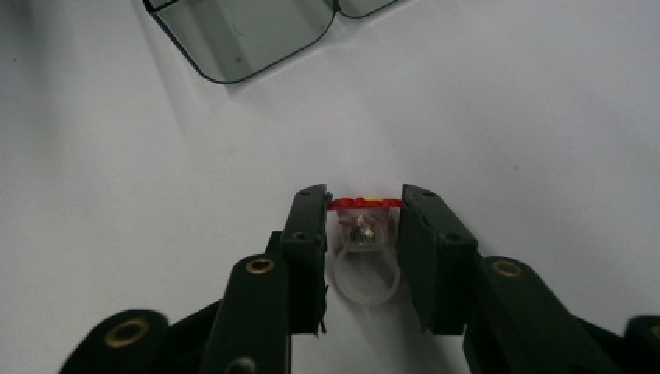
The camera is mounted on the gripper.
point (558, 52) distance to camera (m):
0.123
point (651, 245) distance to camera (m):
0.096
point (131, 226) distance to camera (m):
0.127
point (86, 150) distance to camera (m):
0.143
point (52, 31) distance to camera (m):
0.174
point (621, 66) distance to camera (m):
0.116
